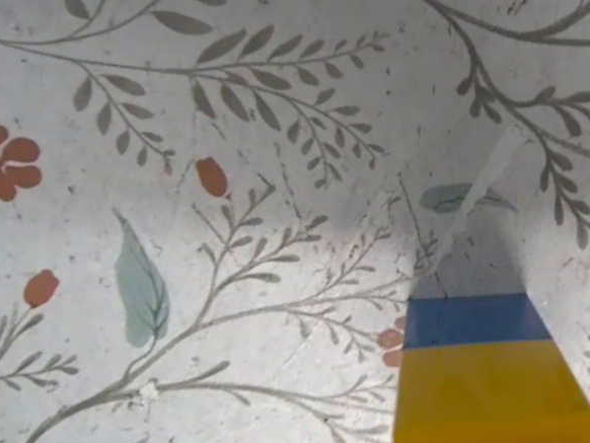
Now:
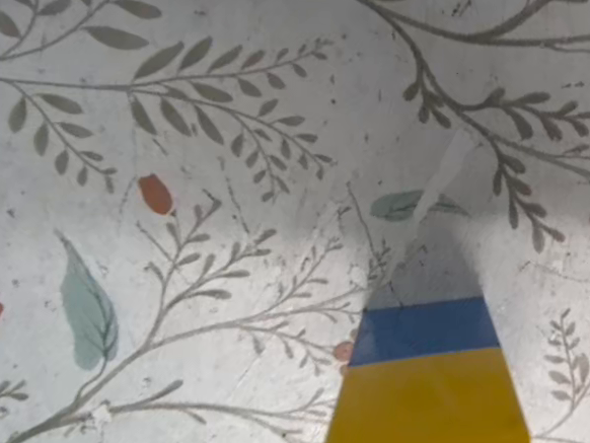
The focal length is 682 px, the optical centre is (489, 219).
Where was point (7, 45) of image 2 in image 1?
[76, 25]
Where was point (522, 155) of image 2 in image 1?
[570, 153]
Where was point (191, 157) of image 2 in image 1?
[247, 142]
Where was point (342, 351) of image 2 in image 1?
[386, 338]
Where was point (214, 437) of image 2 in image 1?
[257, 418]
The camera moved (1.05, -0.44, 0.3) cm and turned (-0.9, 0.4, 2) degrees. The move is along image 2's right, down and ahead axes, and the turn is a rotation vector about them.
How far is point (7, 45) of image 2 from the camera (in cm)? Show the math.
Match in image 1: (76, 25)
Lens distortion: small, but non-square pixels can throw off triangulation
Estimated depth ≈ 15.6 cm
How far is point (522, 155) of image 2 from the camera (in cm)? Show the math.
Match in image 1: (570, 153)
Lens distortion: small
Without the rotation = (570, 153) rotated by (0.9, -0.4, -2) degrees = (563, 140)
Disparity in x = 563 - 522 = 41 px
Pixels from centre = 563 - 489 = 74 px
Depth = (focal length × move right - pixels from centre × move ahead) / disparity = (682 × 1.05 - 74 × 0.3) / 41 = (716.1 - 22.2) / 41 = 693.9 / 41 = 16.9 cm
